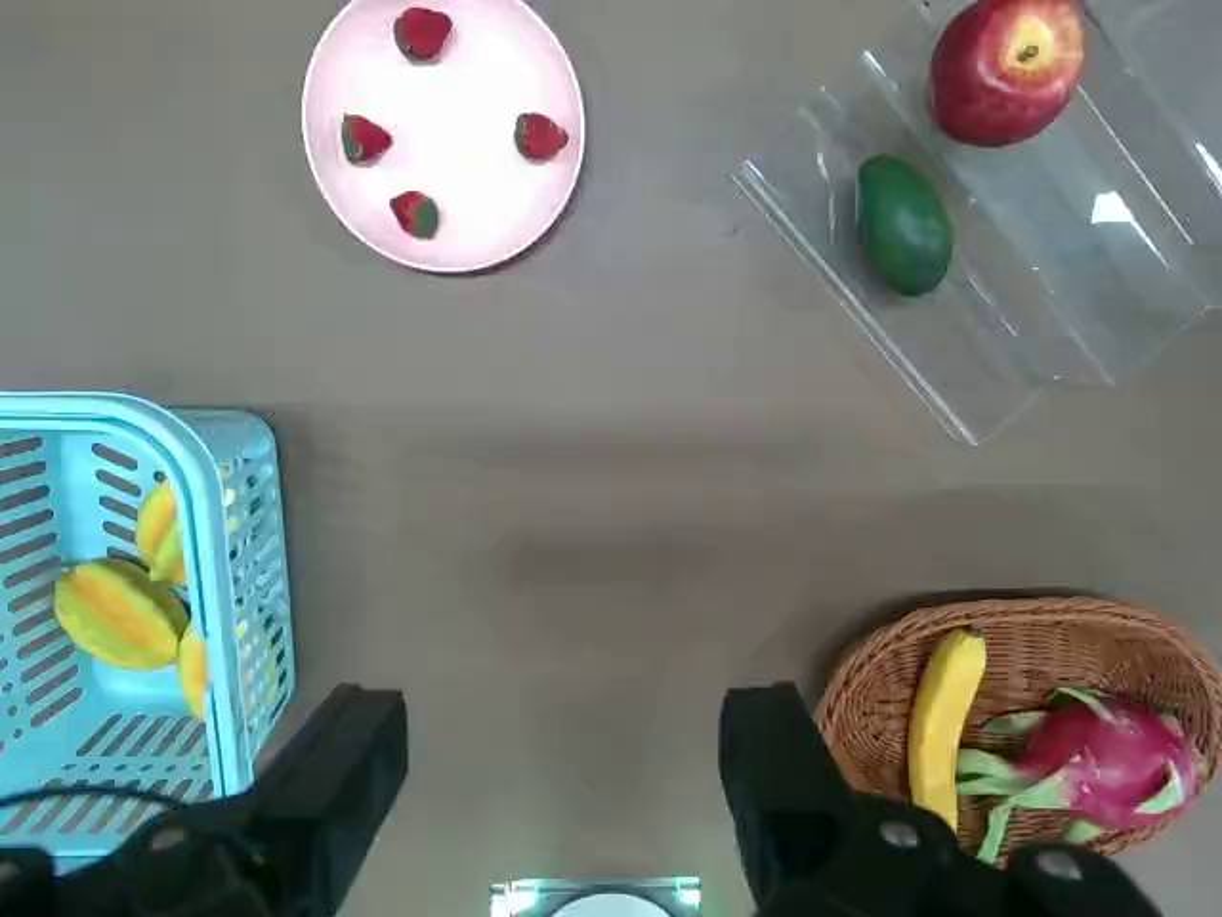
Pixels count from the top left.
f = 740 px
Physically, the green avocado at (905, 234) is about 0.097 m in length.
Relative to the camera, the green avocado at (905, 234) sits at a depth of 0.485 m.
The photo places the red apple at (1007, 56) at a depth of 0.393 m.
